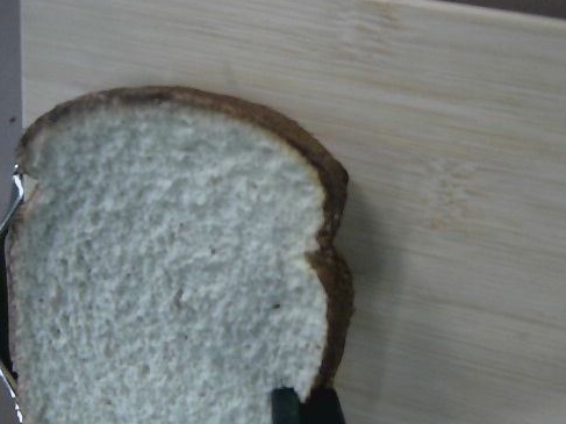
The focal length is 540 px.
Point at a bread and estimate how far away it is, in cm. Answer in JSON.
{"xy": [180, 281], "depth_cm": 14.7}
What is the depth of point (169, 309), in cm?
15.0
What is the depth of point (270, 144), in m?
0.132
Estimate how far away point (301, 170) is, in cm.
13.1
